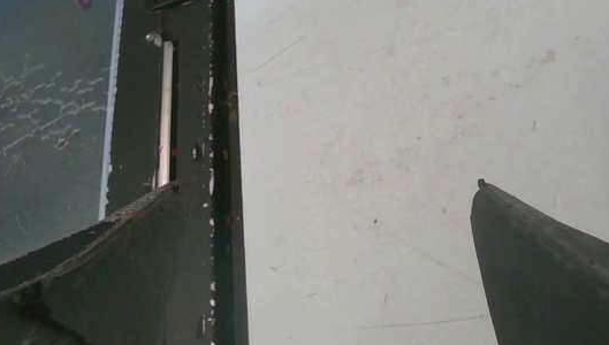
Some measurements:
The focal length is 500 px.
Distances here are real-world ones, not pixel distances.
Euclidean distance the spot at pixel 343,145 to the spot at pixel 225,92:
14.2 cm
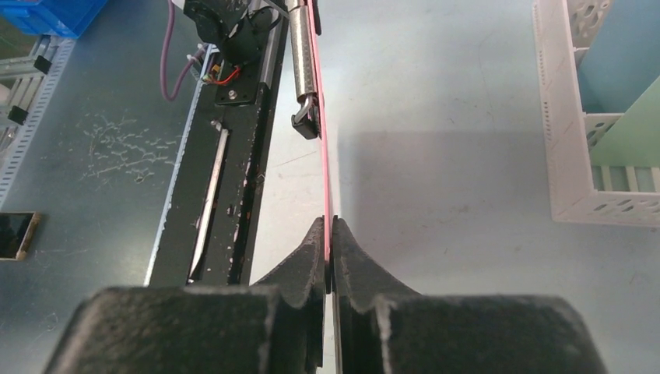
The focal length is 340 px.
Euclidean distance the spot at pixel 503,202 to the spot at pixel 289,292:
38.6 cm
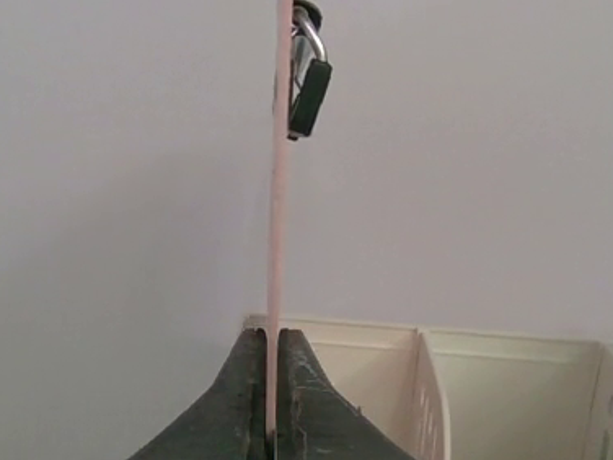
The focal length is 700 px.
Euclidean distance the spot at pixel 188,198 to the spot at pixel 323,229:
7.6 cm
